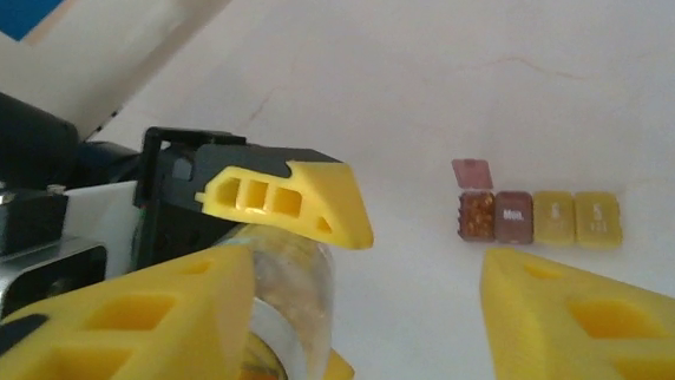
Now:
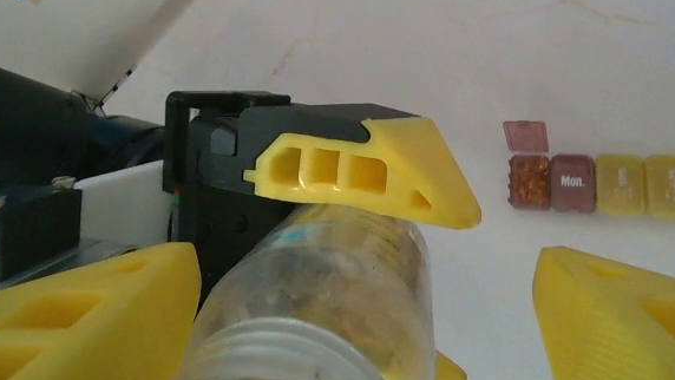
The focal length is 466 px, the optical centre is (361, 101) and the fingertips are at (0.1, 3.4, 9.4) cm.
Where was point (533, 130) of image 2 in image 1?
[478, 168]
